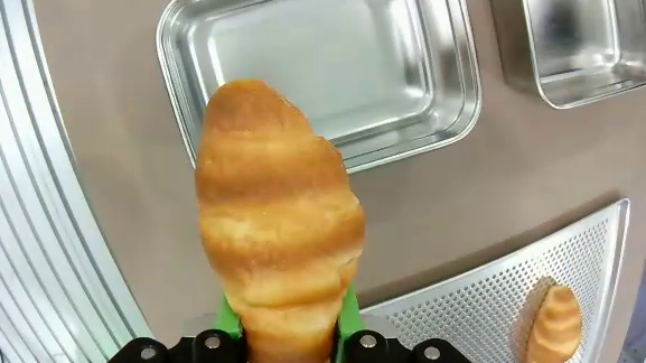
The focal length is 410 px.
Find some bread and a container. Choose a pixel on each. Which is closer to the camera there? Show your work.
Bread: at (279, 238), depth ≈ 10.3 cm
Container: at (377, 47), depth ≈ 27.3 cm
Comparison: 10.3 < 27.3
Closer: bread
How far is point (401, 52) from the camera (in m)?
0.276
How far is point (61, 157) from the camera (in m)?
0.403
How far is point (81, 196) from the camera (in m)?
0.416
